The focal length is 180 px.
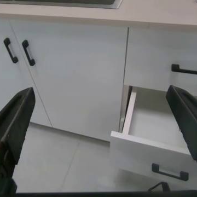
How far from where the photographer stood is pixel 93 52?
57.4cm

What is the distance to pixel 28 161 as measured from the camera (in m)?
0.992

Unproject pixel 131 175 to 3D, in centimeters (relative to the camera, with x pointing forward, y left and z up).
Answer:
(93.5, -16.8, -40.0)

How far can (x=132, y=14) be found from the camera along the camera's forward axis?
0.489m

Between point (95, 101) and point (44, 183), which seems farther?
point (44, 183)

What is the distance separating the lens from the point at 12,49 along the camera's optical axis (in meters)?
0.648

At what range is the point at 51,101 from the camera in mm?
825

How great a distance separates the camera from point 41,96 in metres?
0.817

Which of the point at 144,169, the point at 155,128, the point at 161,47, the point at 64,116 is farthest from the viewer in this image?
the point at 64,116

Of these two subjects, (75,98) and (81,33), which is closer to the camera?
(81,33)

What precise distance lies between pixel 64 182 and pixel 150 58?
749mm

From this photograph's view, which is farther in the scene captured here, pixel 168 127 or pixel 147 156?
pixel 168 127

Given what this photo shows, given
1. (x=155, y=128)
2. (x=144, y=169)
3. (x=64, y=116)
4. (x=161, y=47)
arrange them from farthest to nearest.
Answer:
(x=64, y=116), (x=155, y=128), (x=144, y=169), (x=161, y=47)

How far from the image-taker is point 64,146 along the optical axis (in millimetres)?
1044

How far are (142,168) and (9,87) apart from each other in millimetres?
681

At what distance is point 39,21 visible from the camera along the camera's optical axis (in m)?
0.536

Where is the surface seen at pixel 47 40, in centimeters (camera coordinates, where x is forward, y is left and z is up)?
(58.2, 17.0, 19.2)

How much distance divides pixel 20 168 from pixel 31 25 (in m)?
0.773

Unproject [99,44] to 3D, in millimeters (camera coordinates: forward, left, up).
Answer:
(544, -2, 164)

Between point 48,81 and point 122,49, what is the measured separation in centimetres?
34.2

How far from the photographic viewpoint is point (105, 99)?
28.41 inches

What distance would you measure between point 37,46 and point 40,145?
649 mm

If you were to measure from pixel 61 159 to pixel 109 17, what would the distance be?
794 millimetres
